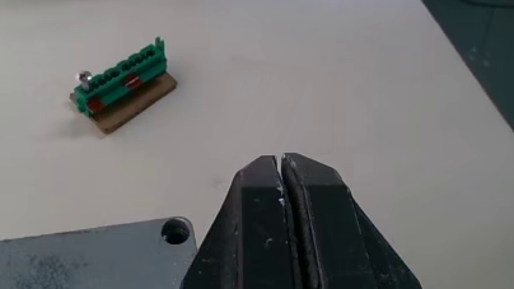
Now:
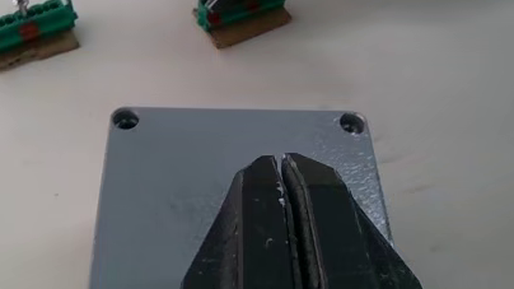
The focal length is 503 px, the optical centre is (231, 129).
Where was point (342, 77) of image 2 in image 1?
[238, 146]
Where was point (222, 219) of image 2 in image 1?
on the gripper
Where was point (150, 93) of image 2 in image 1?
[24, 196]
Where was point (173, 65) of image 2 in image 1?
[49, 158]
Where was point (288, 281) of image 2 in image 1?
on the gripper
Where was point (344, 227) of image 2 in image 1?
on the gripper
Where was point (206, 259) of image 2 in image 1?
on the gripper
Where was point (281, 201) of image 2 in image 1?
on the gripper
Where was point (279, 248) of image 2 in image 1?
on the gripper
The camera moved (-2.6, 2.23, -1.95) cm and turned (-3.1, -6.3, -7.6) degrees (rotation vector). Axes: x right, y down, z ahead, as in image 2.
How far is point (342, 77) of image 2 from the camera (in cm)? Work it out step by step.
Same point in image 1: (238, 146)
Lens distortion: small
Corrected for the turn = (238, 146) rotated by (3.1, 6.3, 7.6) degrees = (293, 123)
Shift in x = 293 − 342 = -49 px
Pixels from centre = 293 − 231 = 62 px
Depth = (focal length × move right − pixels from centre × move ahead) / shift = (503 × (-2.6) − 62 × (-1.95)) / (-49) = (-1307.8 − (-120.9)) / (-49) = -1186.9 / (-49) = 24.2 cm
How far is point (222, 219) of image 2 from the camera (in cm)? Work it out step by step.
Same point in image 1: it moves with the camera, so can't triangulate
Depth by eye ≈ 7.5 cm
